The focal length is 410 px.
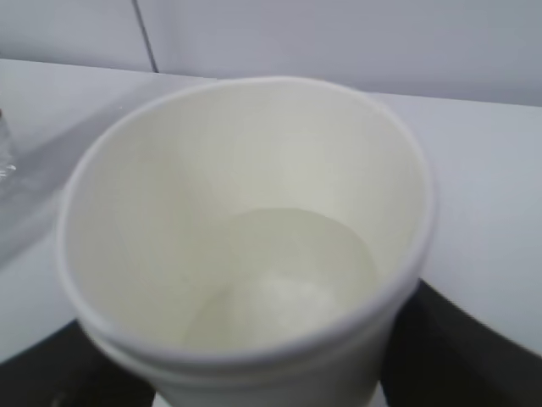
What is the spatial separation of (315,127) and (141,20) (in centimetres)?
37.9

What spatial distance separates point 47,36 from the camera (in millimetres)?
514

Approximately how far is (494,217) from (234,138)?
161 mm

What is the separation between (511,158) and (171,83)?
312mm

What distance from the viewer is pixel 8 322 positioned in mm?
215

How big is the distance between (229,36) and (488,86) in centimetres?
22.4

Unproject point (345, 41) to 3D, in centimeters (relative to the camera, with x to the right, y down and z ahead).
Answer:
(5.9, -11.9, 33.8)

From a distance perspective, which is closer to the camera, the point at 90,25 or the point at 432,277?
the point at 432,277

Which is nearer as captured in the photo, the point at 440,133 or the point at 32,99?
the point at 440,133

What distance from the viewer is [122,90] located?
0.426m

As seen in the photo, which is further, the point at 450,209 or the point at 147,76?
the point at 147,76

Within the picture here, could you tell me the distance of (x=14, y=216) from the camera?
28.5cm

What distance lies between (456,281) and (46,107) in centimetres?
41.1

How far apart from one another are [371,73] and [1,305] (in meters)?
0.302

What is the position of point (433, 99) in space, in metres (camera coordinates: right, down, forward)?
(0.121, -0.067, 0.315)

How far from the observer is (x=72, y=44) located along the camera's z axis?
502 millimetres

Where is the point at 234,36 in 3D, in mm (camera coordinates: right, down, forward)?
(-36, -140, 385)

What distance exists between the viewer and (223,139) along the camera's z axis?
11.8cm

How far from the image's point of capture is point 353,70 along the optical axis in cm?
35.0

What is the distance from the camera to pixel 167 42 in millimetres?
427

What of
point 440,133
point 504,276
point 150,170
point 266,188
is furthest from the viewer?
point 440,133

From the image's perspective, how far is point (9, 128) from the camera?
0.400 metres

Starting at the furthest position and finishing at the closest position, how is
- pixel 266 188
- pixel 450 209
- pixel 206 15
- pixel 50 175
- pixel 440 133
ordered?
pixel 206 15 → pixel 50 175 → pixel 440 133 → pixel 450 209 → pixel 266 188
